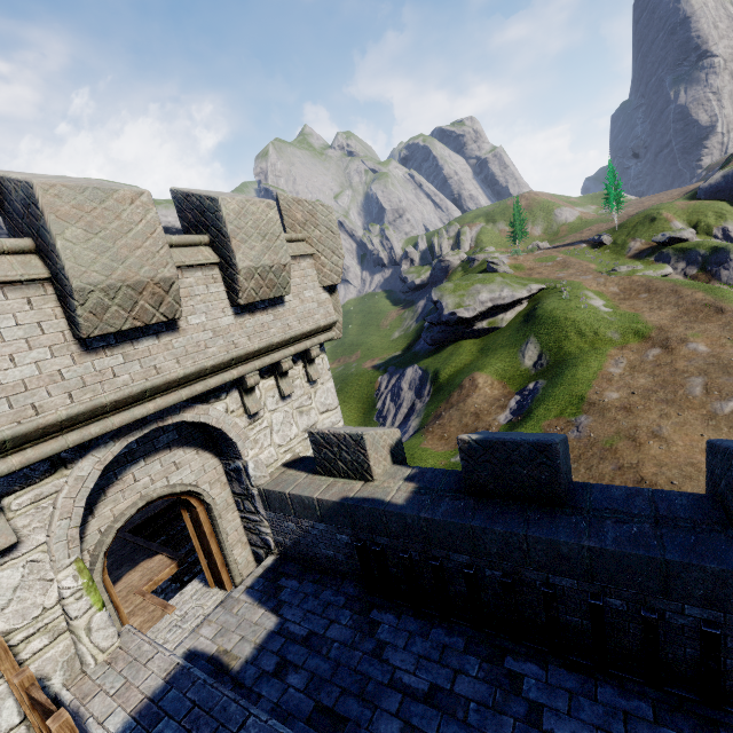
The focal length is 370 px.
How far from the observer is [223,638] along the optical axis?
20.2 ft

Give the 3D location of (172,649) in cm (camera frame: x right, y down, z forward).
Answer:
(-354, 518, 669)

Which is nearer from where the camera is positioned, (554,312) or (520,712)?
(520,712)

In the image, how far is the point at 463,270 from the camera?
63875 millimetres

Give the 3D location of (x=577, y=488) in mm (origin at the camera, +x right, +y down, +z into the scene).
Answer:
(3029, 1749, 5254)

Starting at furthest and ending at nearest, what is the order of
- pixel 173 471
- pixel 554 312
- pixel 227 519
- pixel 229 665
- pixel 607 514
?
pixel 554 312, pixel 227 519, pixel 173 471, pixel 229 665, pixel 607 514

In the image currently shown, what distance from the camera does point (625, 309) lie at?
3672cm

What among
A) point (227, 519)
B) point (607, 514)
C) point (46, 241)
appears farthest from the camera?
point (227, 519)

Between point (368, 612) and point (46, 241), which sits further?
point (368, 612)

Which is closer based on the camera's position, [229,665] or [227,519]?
[229,665]

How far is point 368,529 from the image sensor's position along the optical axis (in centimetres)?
612

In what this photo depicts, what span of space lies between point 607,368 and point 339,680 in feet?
106

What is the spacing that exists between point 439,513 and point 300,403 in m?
4.52

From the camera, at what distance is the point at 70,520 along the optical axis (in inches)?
193

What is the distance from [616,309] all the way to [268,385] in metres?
40.4

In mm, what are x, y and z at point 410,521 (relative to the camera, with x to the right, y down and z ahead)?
(672, 2365, 5586)

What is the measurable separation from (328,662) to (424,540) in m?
2.23

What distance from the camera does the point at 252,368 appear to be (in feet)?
23.5

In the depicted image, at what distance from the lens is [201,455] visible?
7371 mm

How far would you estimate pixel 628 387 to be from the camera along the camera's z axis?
88.2 feet

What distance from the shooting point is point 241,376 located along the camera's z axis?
274 inches

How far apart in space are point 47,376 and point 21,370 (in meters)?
0.25

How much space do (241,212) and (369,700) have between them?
758cm
